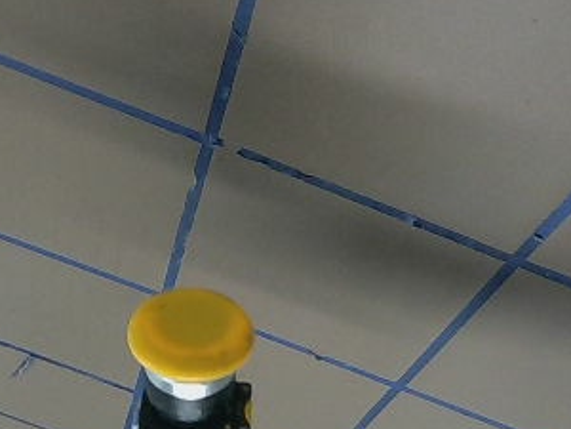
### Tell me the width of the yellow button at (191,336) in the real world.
The breadth of the yellow button at (191,336) is about 47 mm.

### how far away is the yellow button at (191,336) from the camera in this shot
In this image, the depth of the yellow button at (191,336) is roughly 331 mm.

